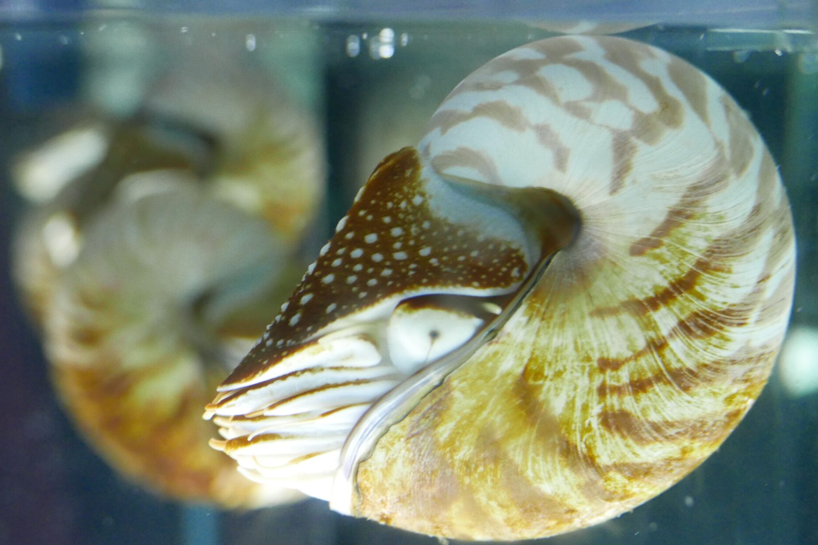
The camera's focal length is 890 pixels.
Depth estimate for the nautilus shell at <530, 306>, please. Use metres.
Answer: 0.268m or so.
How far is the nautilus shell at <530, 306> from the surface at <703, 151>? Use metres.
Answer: The distance is about 0.070m.
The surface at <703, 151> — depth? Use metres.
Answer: Around 0.267m.
